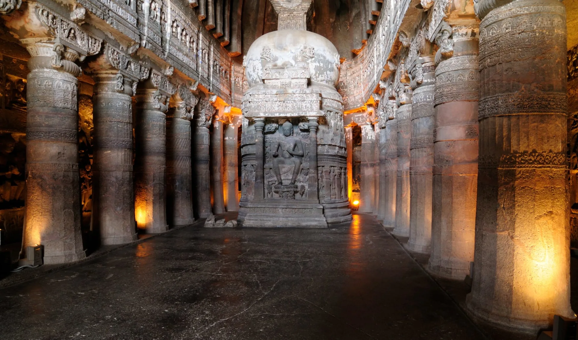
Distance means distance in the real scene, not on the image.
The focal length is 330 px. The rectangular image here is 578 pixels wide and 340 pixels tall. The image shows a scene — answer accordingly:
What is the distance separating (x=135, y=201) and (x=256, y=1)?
38.5 feet

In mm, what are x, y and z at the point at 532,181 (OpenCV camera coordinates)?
(2326, 107, 3162)

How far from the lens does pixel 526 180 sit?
10.4 feet

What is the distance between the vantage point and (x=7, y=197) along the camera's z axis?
8.42 meters

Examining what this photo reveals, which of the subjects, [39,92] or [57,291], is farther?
[39,92]

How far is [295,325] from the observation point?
3.58 meters

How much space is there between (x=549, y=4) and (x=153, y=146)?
8759mm

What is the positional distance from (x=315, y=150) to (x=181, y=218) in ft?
16.1

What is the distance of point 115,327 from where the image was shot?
3.58 m

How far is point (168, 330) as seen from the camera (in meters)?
3.49

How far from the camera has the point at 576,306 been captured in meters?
3.82

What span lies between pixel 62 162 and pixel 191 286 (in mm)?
3431

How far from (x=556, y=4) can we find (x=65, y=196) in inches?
294

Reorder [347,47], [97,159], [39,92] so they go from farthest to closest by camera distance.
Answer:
1. [347,47]
2. [97,159]
3. [39,92]

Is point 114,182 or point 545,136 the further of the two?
point 114,182

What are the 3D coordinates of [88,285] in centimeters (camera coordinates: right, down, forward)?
(-296, 171, 488)

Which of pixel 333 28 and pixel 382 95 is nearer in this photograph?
pixel 382 95

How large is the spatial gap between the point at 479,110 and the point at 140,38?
7555 mm

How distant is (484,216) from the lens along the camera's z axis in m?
3.52

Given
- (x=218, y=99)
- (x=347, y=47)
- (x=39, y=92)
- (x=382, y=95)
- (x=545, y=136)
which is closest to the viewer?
(x=545, y=136)

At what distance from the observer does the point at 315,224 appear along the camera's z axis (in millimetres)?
9945

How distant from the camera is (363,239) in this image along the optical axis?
8.10 meters

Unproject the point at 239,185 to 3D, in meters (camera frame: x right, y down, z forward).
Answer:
(-3.22, 1.01, 21.34)
